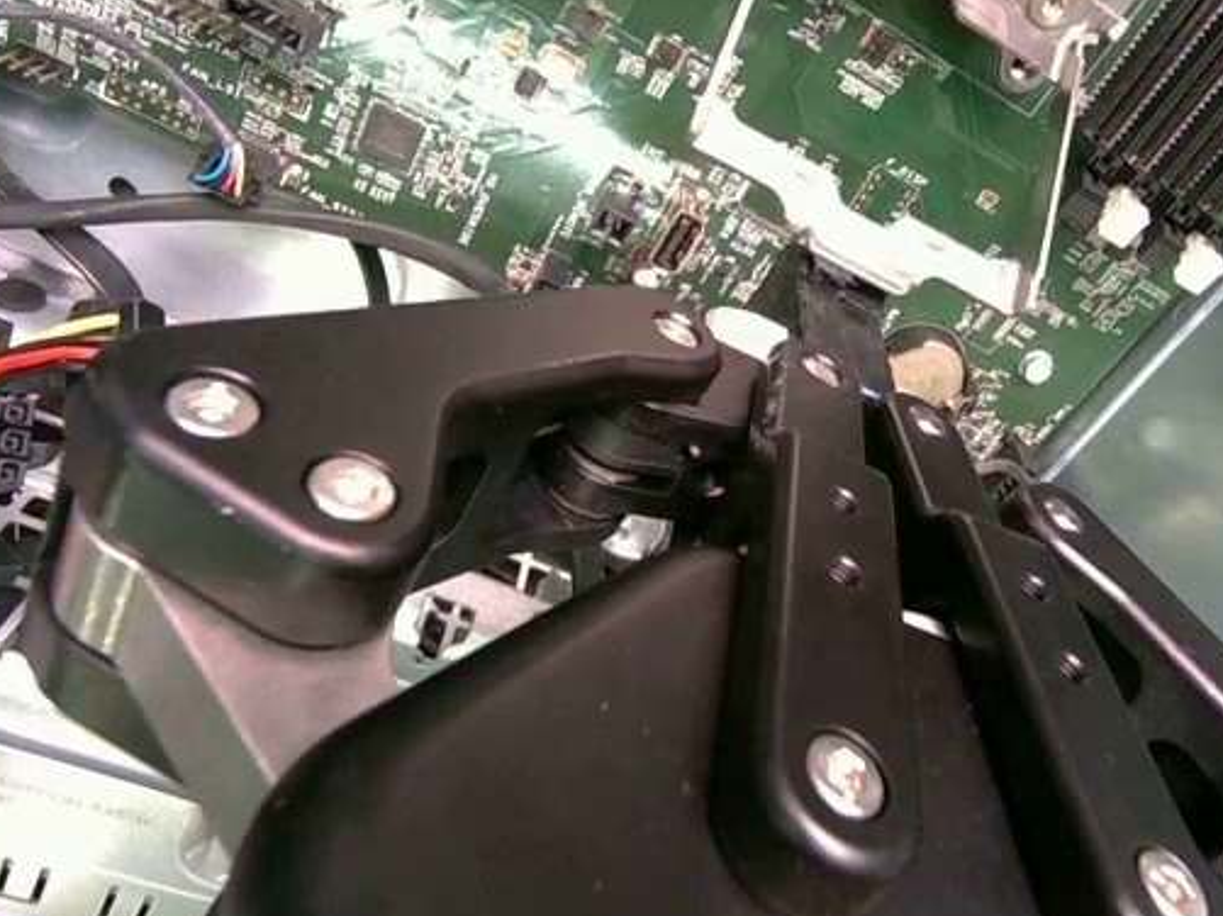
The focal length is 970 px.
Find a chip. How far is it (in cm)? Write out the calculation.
Location: (393, 137)
Opposite edges: (364, 125), (418, 152)
Span in pixels = sqrt((418 - 364)**2 + (152 - 125)**2) = 60 px
Real span ~ 1.1 cm
Distance from the camera = focal length * real span / span in pixels = 970 * 1.1 / 60 = 17.8 cm
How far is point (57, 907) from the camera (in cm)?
18.7
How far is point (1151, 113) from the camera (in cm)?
18.8
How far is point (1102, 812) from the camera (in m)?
0.070
